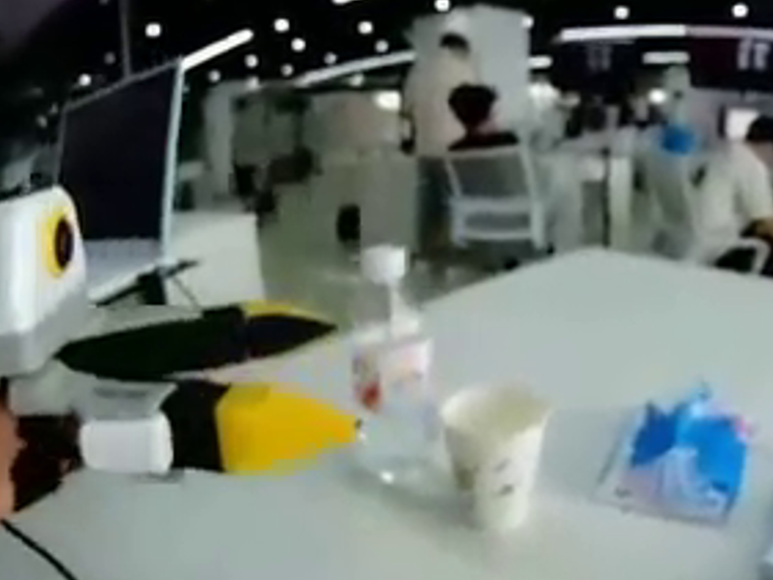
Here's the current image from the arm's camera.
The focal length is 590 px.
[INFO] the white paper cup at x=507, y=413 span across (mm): 56
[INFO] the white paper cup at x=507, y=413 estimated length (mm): 100
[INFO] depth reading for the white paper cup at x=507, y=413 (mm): 409
